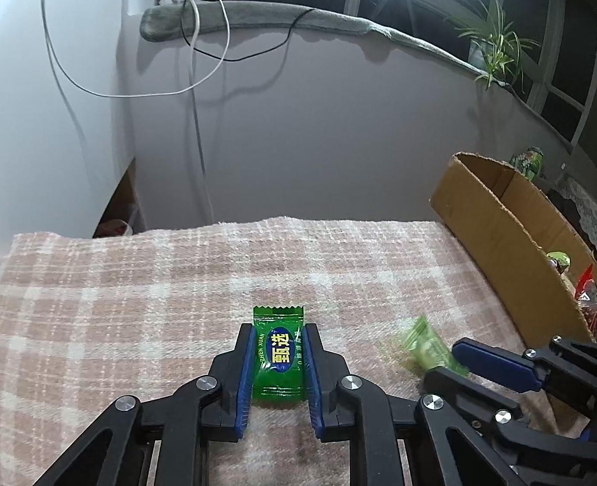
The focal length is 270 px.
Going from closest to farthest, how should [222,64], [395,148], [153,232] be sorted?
[153,232] → [222,64] → [395,148]

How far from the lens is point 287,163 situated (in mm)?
584

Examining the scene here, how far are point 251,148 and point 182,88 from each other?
198mm

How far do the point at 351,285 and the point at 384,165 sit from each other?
55.1cm

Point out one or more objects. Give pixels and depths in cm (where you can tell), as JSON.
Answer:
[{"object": "light green packet", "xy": [423, 345], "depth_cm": 12.2}, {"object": "checked cloth", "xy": [109, 312], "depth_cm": 11.9}, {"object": "potted plant", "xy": [489, 46]}, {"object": "dark green candy packet", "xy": [279, 354], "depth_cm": 11.0}]

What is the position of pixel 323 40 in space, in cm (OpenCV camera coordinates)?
(5.5, -38.5, 40.5)

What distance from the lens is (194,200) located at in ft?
1.971

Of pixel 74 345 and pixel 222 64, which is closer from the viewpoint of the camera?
pixel 74 345

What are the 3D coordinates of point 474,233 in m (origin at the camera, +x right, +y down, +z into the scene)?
(0.152, -0.011, 0.196)

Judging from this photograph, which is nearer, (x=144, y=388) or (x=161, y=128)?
(x=144, y=388)

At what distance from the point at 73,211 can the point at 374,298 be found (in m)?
0.360

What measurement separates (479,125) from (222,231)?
765 mm

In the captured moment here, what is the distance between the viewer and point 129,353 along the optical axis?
0.107 meters

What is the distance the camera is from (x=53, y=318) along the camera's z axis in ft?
0.342

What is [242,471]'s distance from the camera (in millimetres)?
81

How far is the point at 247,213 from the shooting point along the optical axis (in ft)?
2.157

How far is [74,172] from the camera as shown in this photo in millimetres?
255

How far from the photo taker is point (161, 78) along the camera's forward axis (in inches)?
15.42
